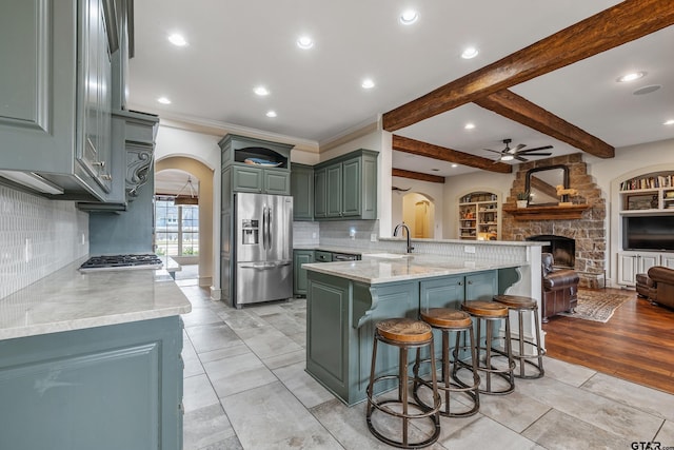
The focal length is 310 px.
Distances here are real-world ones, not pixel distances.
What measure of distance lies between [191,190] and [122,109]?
9.18 m

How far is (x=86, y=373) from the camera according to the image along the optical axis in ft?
3.34

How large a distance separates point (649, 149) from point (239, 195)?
7.92 metres

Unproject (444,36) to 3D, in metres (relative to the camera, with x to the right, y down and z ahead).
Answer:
(0.99, -1.73, 2.83)

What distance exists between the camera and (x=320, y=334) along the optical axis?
246cm

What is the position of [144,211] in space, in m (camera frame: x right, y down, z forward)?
(-2.06, -0.15, 3.31)

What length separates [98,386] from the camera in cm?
104

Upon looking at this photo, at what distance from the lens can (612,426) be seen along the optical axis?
1.93 m

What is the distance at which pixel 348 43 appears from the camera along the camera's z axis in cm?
297

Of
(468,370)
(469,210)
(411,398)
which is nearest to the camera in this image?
(411,398)

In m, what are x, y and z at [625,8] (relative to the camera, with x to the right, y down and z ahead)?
(2.24, -1.68, 2.40)

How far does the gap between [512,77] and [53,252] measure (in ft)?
13.4

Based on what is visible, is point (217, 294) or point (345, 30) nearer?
point (345, 30)

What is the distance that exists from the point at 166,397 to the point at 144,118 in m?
1.63

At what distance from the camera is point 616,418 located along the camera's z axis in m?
2.01

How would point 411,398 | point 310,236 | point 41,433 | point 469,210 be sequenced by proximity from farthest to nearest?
point 469,210
point 310,236
point 411,398
point 41,433

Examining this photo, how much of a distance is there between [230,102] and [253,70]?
41.4 inches

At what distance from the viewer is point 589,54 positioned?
269cm

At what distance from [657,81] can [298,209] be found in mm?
5200

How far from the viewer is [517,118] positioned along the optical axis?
4281 mm

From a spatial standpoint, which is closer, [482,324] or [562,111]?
[482,324]

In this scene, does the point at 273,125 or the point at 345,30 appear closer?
the point at 345,30

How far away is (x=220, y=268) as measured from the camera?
209 inches
